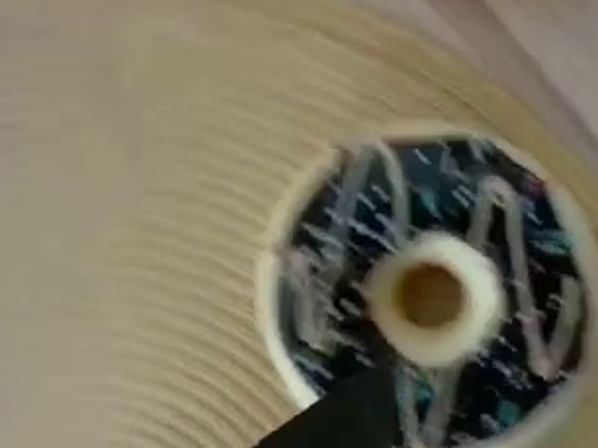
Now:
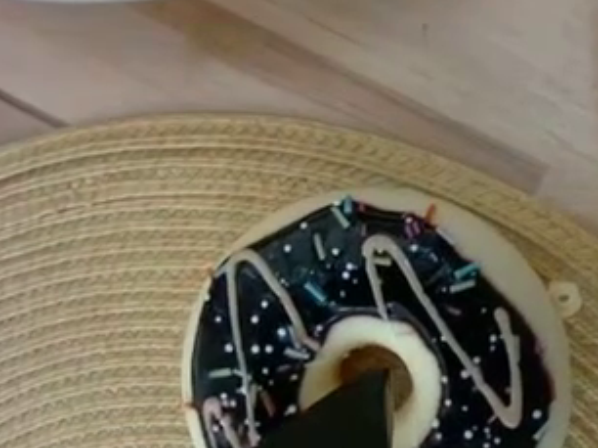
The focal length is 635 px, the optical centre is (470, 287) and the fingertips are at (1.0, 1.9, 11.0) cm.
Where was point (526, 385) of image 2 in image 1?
[569, 349]
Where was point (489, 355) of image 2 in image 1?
[547, 311]
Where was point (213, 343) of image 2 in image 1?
[321, 206]
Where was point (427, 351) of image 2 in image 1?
[495, 287]
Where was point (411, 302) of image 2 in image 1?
[501, 243]
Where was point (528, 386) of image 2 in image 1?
[569, 350]
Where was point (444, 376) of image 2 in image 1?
[507, 315]
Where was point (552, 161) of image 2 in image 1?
out of view
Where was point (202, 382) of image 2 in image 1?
[294, 230]
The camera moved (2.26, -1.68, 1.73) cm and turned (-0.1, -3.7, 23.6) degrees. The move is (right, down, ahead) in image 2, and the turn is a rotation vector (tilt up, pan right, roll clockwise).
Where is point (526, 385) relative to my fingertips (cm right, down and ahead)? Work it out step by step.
Same point in image 1: (569, 349)
Lens distortion: small
Corrected for the turn = (569, 349) rotated by (0.1, 3.7, -23.6) degrees = (627, 295)
Disparity in x = 627 - 526 = 101 px
Pixels from centre = 627 - 470 = 157 px
Depth = (focal length * move right - pixels from centre * move ahead) / disparity = (635 * 2.26 - 157 * 1.73) / 101 = (1435.1 - 271.61) / 101 = 1163.49 / 101 = 11.5 cm
Right of the camera = (x - centre x) * depth / focal length = (526 - 470) * 11.5 / 635 = 1.0 cm
Down from the camera = (y - centre y) * depth / focal length = (385 - 287) * 11.5 / 635 = 1.8 cm
Offset = (right, down, depth) - fingertips = (1.0, 1.8, 11.5) - (1.0, 1.9, 11.0) = (0.0, -0.1, 0.5) cm
Between the fingers? maybe
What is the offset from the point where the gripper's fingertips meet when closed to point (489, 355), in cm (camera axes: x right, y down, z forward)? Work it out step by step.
Same point in image 1: (547, 311)
Lens distortion: small
Corrected for the turn = (547, 311) rotated by (0.1, 3.7, -23.6) degrees = (591, 269)
Disparity in x = 591 - 489 = 102 px
Pixels from centre = 591 - 470 = 121 px
Depth = (focal length * move right - pixels from centre * move ahead) / disparity = (635 * 2.26 - 121 * 1.73) / 102 = (1435.1 - 209.33) / 102 = 1225.77 / 102 = 12.0 cm
Right of the camera = (x - centre x) * depth / focal length = (489 - 470) * 12.0 / 635 = 0.4 cm
Down from the camera = (y - centre y) * depth / focal length = (355 - 287) * 12.0 / 635 = 1.3 cm
Offset = (right, down, depth) - fingertips = (0.4, 1.3, 12.0) - (1.0, 1.9, 11.0) = (-0.6, -0.6, 1.0) cm
Between the fingers? maybe
